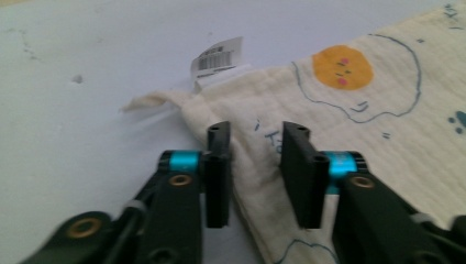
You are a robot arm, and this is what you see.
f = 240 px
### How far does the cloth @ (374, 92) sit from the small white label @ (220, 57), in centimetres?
8.9 cm

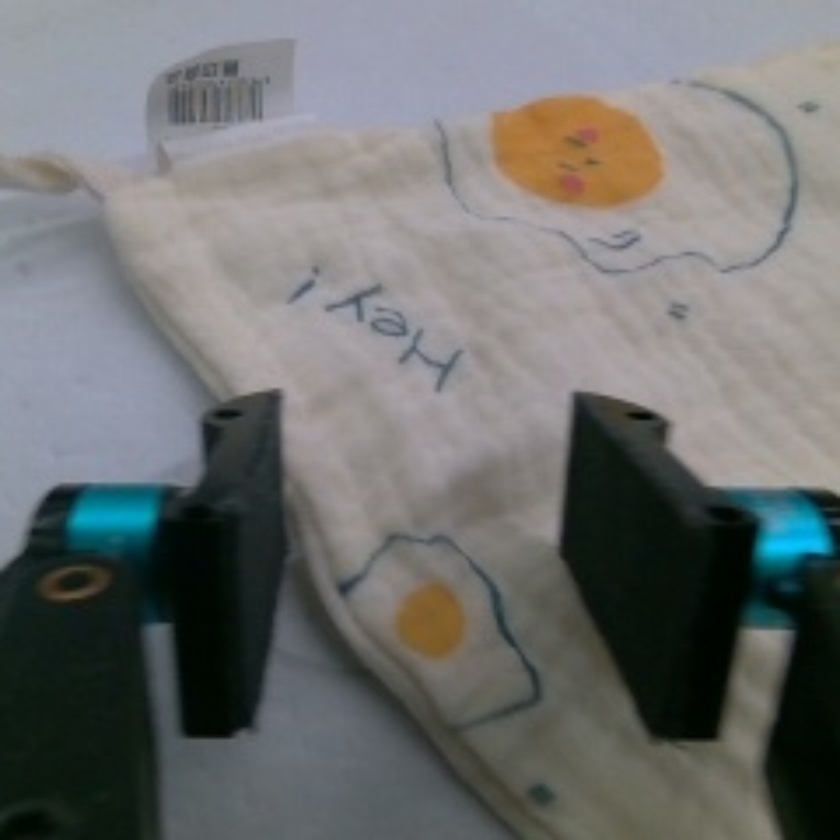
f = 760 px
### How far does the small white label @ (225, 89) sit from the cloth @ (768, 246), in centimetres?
10.6 cm

